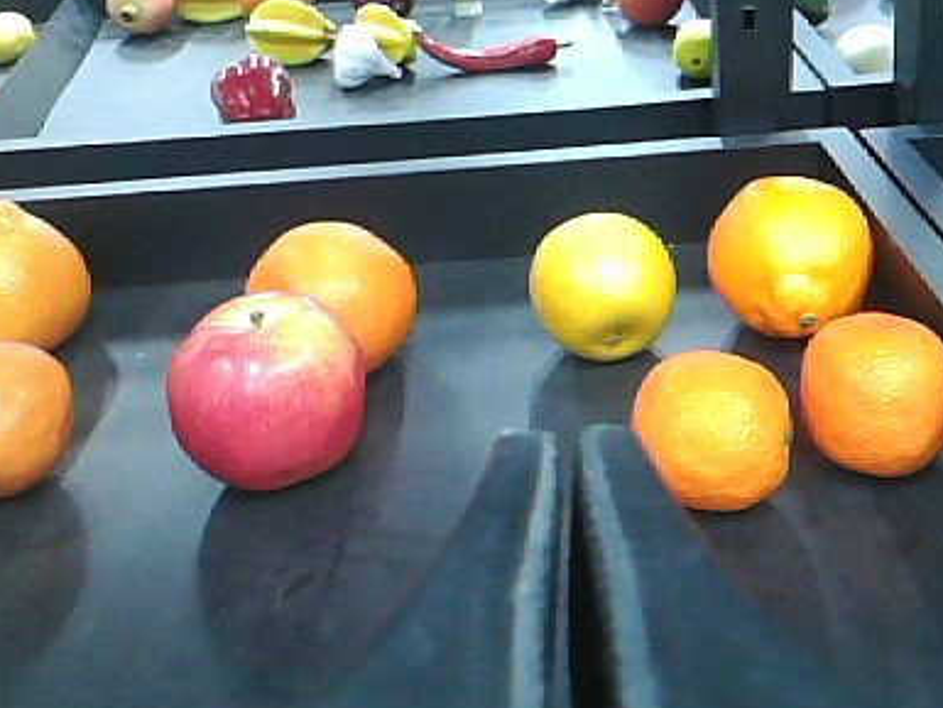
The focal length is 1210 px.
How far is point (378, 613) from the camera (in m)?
0.519
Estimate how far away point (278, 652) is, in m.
0.501
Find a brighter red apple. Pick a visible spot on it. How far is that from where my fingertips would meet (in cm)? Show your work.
Where the fingertips would meet: pixel (559, 520), depth ≈ 12.0 cm
Brighter red apple: pixel (265, 378), depth ≈ 56.7 cm
Ahead = object depth - fingertip depth = 56.7 - 12.0 = 44.7 cm
Right of the fingertips ≈ -13.7 cm
Down from the fingertips ≈ 4.5 cm
Total distance = sqrt(ahead^2 + right^2 + down^2) = sqrt(44.7^2 + (-13.7)^2 + 4.5^2) = 47.0 cm
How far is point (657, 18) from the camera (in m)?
1.363
